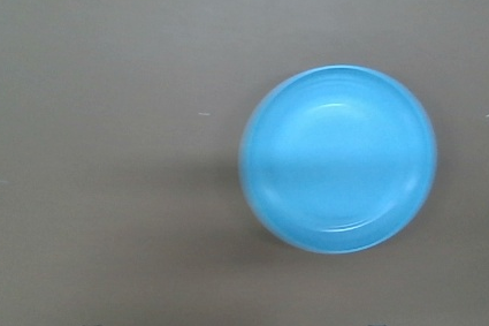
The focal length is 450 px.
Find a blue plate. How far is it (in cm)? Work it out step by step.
Pixel: (338, 156)
Edge pixels: (239, 159), (435, 159)
Span in pixels = 435 − 239 = 196 px
Real span ≈ 20.1 cm
Distance = focal length × real span ÷ span in pixels = 450 × 20.1 ÷ 196 = 46.1 cm
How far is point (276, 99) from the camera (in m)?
0.454
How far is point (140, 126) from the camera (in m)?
0.476
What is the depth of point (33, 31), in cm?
45.6
